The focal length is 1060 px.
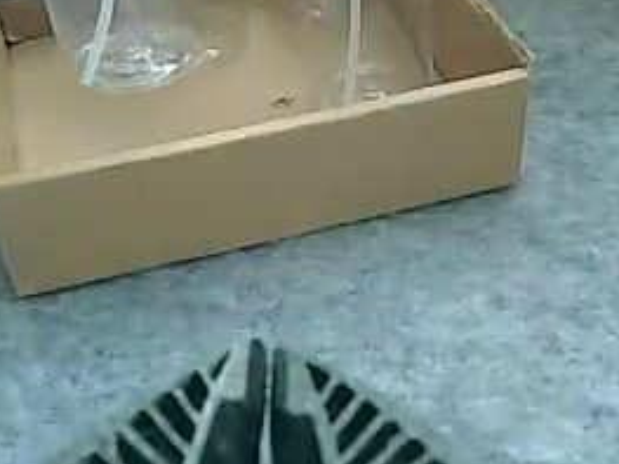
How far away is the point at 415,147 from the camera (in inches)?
11.71

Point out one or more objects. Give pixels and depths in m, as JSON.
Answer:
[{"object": "cardboard box", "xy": [248, 166], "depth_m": 0.287}]

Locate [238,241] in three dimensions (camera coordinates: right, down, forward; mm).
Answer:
(-20, 3, 305)

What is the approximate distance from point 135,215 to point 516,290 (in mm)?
105

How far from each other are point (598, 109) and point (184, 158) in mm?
147

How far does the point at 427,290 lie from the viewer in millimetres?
291

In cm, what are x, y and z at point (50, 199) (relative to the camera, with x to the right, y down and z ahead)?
(-6.7, -0.9, 27.7)

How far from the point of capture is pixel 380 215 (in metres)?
0.314

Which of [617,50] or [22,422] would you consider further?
[617,50]

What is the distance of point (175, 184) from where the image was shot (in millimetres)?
284

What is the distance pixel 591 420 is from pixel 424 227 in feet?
0.263

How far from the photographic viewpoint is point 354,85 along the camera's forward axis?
0.360 m

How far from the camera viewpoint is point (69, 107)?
369mm

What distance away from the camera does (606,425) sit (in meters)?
0.253

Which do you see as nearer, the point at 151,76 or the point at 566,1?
the point at 151,76

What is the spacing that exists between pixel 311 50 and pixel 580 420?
0.176 metres

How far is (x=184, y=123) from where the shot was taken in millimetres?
357

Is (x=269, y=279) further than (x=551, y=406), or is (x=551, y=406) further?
(x=269, y=279)
